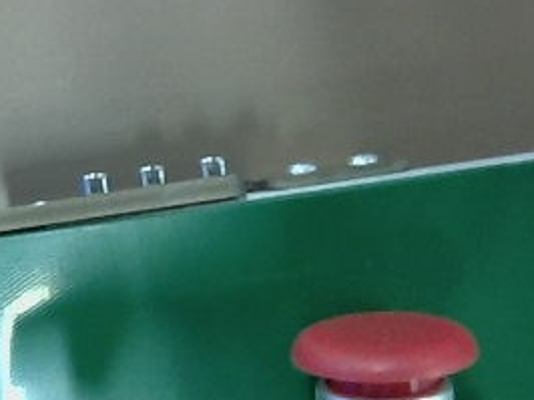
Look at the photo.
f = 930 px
Estimate the distance between the camera and the red-capped button. (in millimetres)
~210 millimeters
Before I go further, how long is the red-capped button? (in millimetres)
~43 millimeters
